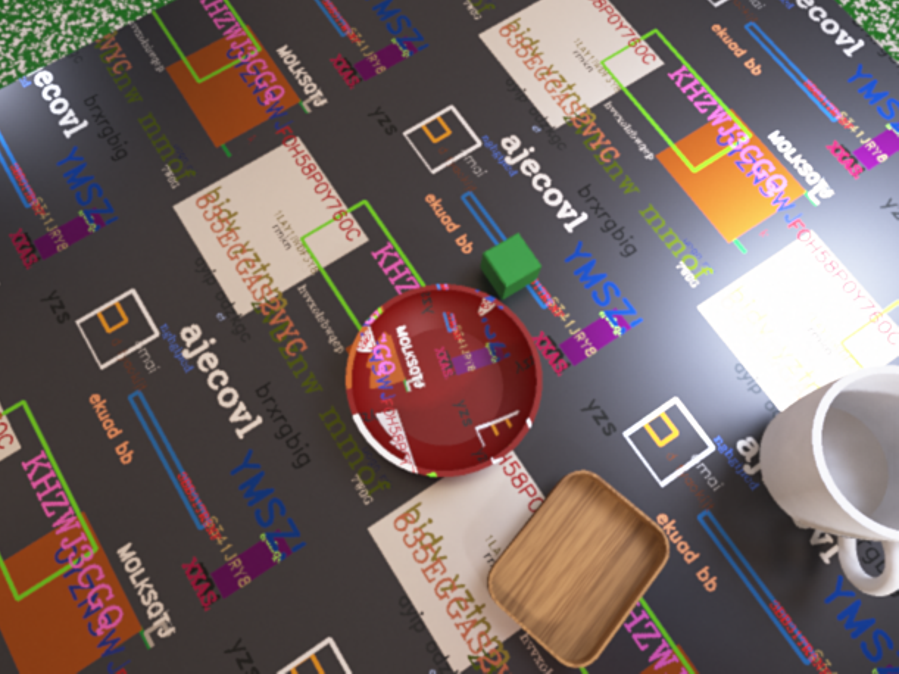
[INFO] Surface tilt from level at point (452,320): 42°
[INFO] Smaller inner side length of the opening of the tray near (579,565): 7.7 cm
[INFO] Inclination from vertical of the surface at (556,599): 90°
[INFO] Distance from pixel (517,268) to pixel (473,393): 9.2 cm
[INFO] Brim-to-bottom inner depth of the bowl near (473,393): 2.8 cm
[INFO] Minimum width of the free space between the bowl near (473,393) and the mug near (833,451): 15.1 cm
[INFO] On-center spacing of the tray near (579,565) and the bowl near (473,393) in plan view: 14.5 cm
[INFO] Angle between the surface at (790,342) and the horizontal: 0°
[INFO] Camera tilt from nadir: 16°
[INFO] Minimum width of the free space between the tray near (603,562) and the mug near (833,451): 7.9 cm
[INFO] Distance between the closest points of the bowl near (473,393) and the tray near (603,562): 3.9 cm
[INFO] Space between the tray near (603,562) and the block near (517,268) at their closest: 13.0 cm
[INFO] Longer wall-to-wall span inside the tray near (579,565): 10.0 cm
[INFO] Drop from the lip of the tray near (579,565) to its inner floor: 1.5 cm
